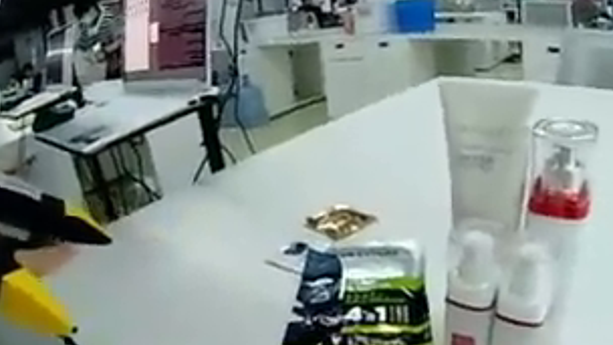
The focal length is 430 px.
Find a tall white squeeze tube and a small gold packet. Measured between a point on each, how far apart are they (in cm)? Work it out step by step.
Tall white squeeze tube: at (486, 113), depth ≈ 23.5 cm
Small gold packet: at (339, 222), depth ≈ 48.9 cm
Offset in the image plane ≈ 12.6 cm
Depth offset = 48.9 − 23.5 = 25.4 cm
Distance = √(offset in the image plane² + depth offset²) = √(12.6² + 25.4²) = 28.4 cm
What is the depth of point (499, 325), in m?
0.21
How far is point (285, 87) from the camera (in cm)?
392.9
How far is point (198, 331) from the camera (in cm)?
33.5
